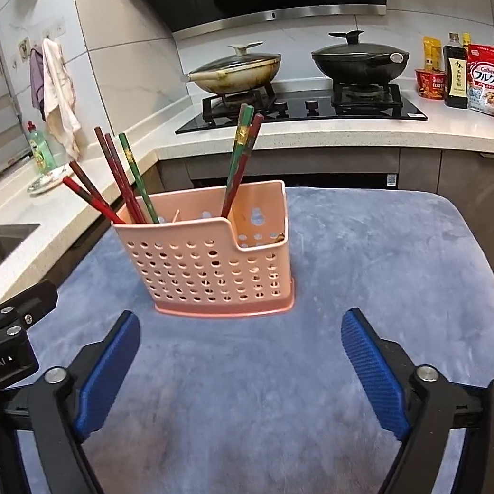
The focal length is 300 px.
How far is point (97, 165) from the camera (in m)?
0.817
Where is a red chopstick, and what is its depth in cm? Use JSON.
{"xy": [100, 206], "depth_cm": 27.8}
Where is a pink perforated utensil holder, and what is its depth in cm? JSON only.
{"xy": [200, 264], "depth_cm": 31.1}
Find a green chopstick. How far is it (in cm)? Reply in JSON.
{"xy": [124, 142], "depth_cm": 31.3}
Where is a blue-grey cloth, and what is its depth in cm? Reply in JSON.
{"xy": [237, 427], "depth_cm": 24.3}
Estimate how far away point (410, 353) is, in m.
0.261
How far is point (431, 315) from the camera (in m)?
0.290
